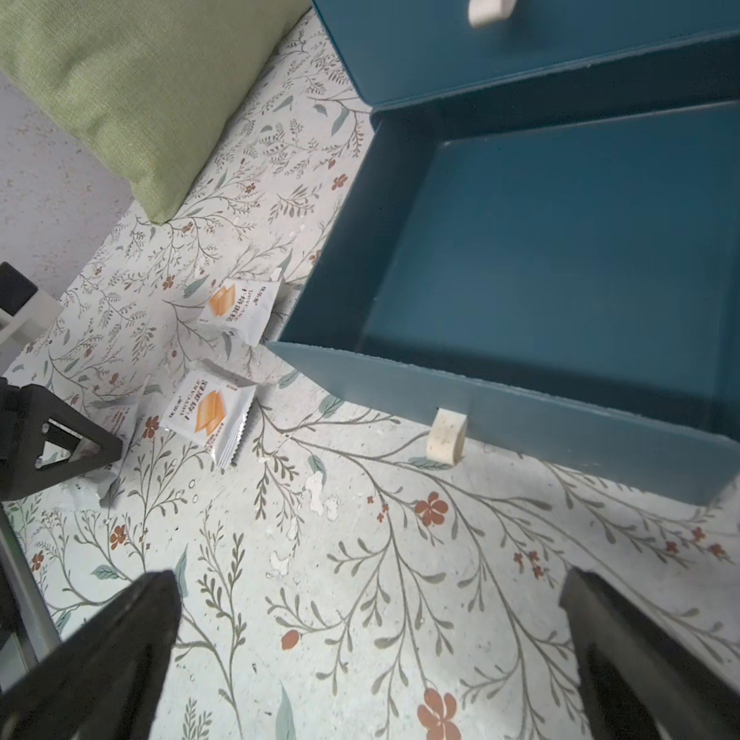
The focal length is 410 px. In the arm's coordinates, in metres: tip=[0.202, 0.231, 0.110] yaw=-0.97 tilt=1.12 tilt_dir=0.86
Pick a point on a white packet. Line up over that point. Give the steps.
White packet: at (211, 404)
Where the gripper would land: (489, 627)
Offset right in the picture ≈ -0.169 m
Offset up in the picture ≈ 0.128 m
Picture right, in the arm's axes = (cos(yaw), sin(yaw)) = (cos(-0.97), sin(-0.97)) = (0.565, -0.825)
Picture up, in the arm's axes = (-sin(yaw), cos(yaw)) = (0.825, 0.565)
Move = offset right × picture right + offset up × picture up = -0.169 × (0.565, -0.825) + 0.128 × (0.825, 0.565) = (0.010, 0.212) m
Target = tip + move = (0.202, 0.231) + (0.010, 0.212) = (0.212, 0.443) m
Distance to move = √(0.010² + 0.212²) = 0.212 m
Already lined up (within 0.02 m)? 0.212 ≥ 0.02, so no
